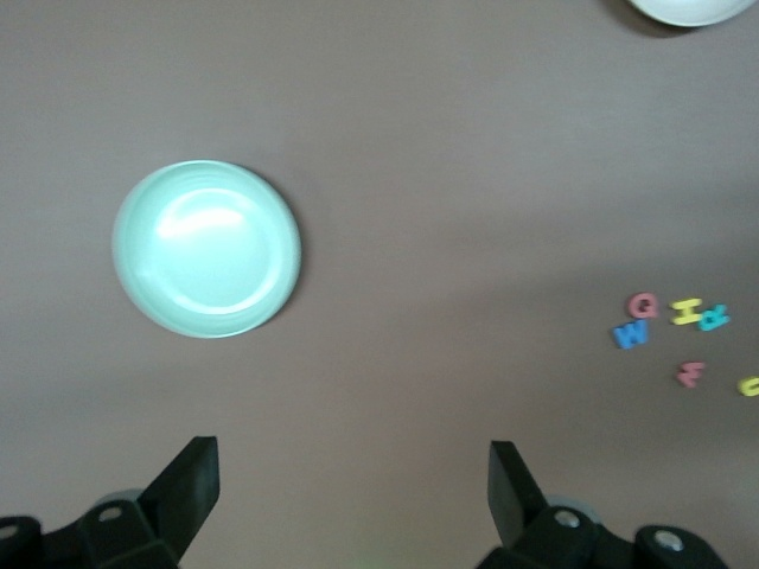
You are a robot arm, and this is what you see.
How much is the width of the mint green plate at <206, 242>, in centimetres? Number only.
20.6

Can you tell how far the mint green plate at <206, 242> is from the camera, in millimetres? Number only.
529

